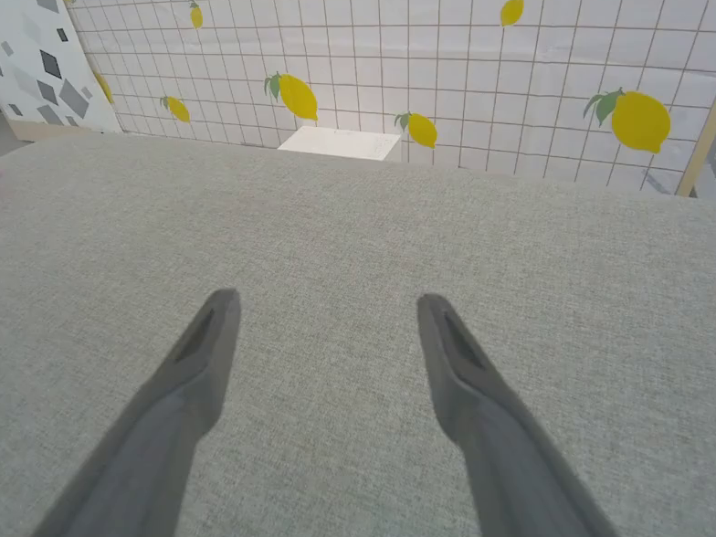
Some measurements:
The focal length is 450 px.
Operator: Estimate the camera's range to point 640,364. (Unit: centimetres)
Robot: 18.7
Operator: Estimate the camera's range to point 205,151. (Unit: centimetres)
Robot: 36.3
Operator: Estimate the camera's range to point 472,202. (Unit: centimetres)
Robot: 27.4
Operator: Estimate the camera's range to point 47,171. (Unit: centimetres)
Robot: 36.7
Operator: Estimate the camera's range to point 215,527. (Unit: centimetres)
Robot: 14.8
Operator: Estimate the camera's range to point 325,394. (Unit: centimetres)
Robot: 18.3
